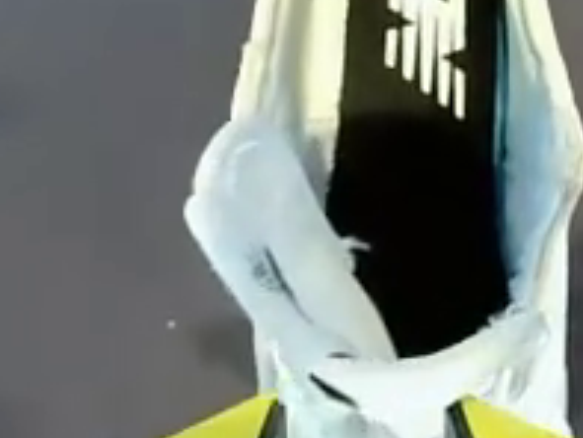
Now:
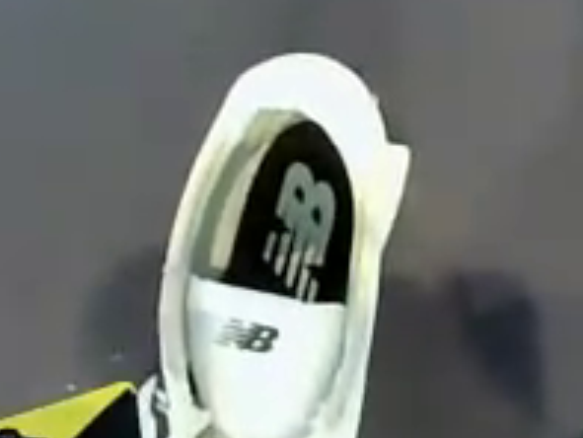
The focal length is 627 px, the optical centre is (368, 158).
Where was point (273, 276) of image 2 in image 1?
[403, 83]
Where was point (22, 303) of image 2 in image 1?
[100, 235]
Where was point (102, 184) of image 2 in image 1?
[173, 66]
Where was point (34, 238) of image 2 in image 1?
[103, 152]
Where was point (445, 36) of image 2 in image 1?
out of view
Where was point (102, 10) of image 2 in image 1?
out of view
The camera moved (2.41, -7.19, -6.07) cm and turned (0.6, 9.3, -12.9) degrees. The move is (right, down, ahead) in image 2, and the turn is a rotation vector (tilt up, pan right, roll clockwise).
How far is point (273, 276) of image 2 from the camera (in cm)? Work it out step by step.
In image 1: (403, 83)
Lens distortion: small
Corrected for the turn = (403, 83) rotated by (-0.6, -9.3, 12.9) degrees = (317, 88)
Disparity in y = 88 - 276 = -188 px
Pixels from centre = 88 - 158 = -70 px
Depth = (focal length * move down - pixels from centre * move ahead) / disparity = (627 * (-7.19) - (-70) * (-6.07)) / (-188) = (-4508.13 - 424.9) / (-188) = -4933.03 / (-188) = 26.2 cm
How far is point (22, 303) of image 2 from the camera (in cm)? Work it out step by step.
In image 1: (100, 235)
Lens distortion: too large to triangulate
Depth by eye ~ 28.9 cm
